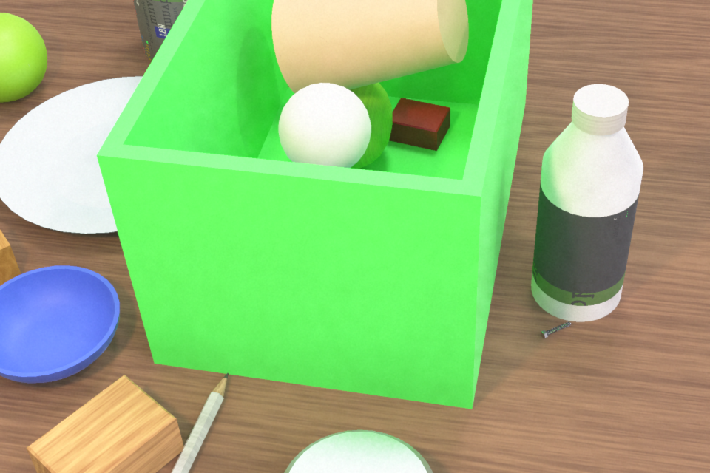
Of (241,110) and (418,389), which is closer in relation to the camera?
(418,389)

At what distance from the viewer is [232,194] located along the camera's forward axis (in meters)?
0.566

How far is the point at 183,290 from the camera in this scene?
629 millimetres

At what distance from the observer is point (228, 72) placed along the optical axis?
0.731 meters

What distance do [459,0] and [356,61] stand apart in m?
0.079

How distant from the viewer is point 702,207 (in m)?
0.763

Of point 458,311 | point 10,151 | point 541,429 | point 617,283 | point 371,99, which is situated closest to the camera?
point 458,311

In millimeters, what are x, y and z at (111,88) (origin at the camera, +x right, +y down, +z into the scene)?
(-195, -118, 874)

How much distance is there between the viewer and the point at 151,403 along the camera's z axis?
0.622 m

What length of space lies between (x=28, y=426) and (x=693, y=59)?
0.584 metres

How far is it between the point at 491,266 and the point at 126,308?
241 mm

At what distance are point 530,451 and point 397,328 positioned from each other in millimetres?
106

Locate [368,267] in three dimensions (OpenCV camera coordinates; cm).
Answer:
(0.7, 1.6, 58.2)

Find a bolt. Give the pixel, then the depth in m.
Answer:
[554, 329], 0.685 m

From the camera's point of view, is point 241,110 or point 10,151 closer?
point 241,110

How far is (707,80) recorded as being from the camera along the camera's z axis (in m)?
0.867

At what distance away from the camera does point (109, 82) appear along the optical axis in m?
0.877

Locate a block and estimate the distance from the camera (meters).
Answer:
(419, 123), 0.809 meters

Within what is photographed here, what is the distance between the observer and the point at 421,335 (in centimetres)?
61.2
